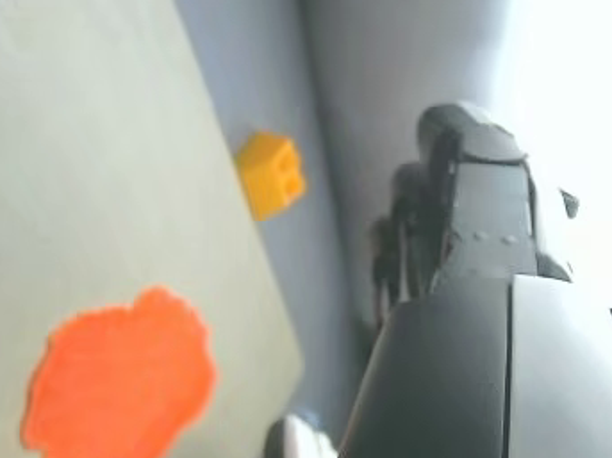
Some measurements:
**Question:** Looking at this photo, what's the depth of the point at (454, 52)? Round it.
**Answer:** Its depth is about 29 centimeters.

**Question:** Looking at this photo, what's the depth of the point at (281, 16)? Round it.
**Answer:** Its depth is about 30 centimeters.

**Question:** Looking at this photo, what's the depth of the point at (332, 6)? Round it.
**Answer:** Its depth is about 31 centimeters.

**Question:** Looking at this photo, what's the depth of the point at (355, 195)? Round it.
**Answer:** Its depth is about 40 centimeters.

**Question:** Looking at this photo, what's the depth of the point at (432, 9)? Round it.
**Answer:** Its depth is about 28 centimeters.

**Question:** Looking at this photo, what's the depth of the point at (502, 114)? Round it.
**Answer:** Its depth is about 31 centimeters.

